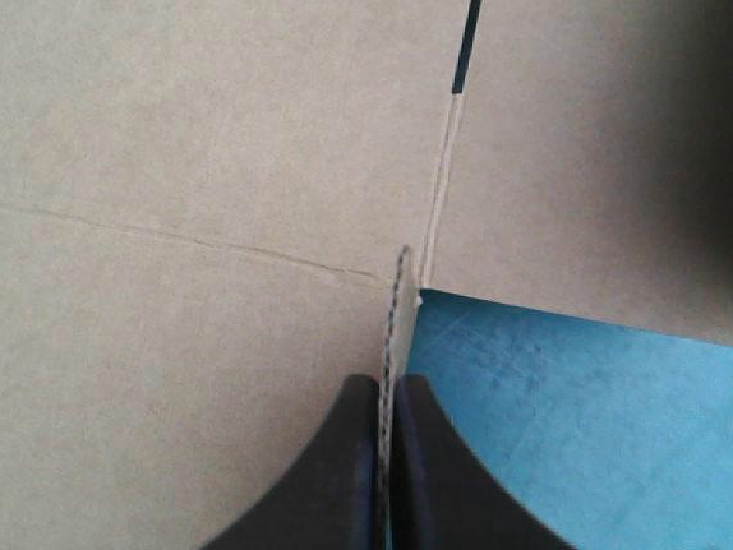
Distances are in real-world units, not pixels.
Question: Straight-line distance, point 259,516 to point 49,318?
Answer: 196 millimetres

Question: Estimate how far from the lens point 49,318 is.
Answer: 240 millimetres

Question: How far is it from point 562,105 over to point 73,522?
Answer: 229 millimetres

